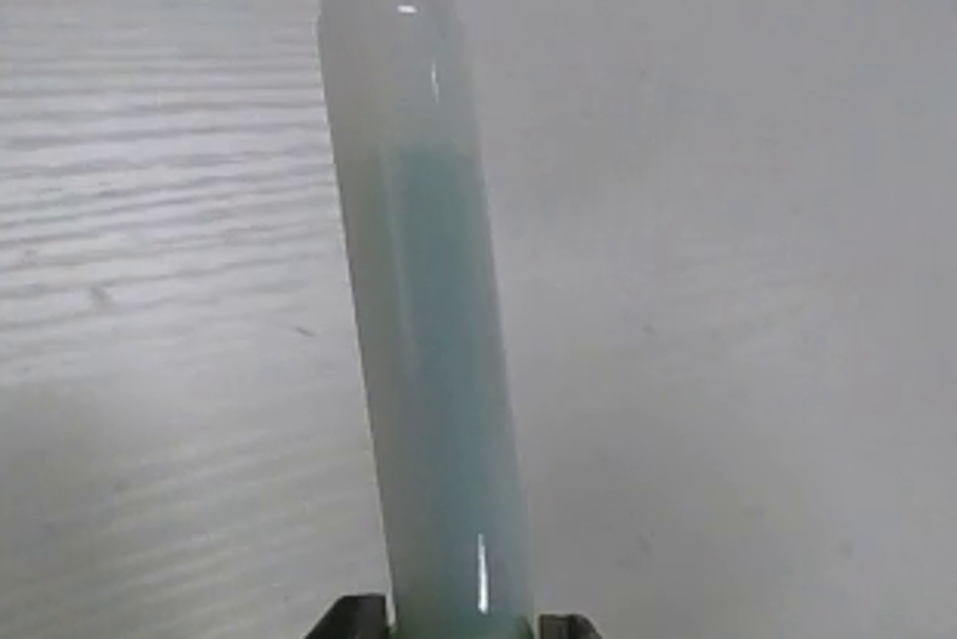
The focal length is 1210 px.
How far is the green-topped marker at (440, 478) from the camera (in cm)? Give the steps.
Real span ≈ 1.5 cm
Edge pixels: (378, 484), (516, 471)
Span in the image = √((516 - 378)² + (484 - 471)²) = 139 px
Depth = focal length × real span / span in the image = 1210 × 1.5 / 139 = 13.1 cm
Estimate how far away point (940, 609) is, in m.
0.336
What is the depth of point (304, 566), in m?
0.232
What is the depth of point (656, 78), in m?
0.295
